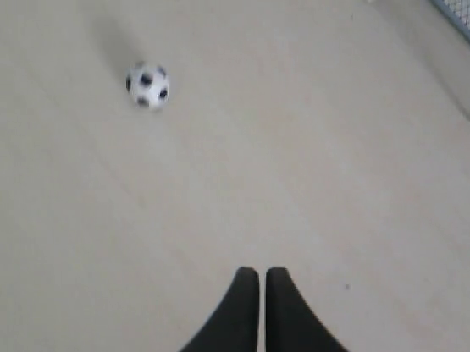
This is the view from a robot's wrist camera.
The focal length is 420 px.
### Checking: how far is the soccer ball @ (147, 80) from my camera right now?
38.0 cm.

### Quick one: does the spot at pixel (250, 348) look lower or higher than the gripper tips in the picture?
Lower.

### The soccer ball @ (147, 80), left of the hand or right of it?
Left.

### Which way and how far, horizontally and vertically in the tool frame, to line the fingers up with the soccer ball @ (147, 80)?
Left by 10.7 cm and up by 2.8 cm.

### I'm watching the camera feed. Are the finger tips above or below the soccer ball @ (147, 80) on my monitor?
Below.

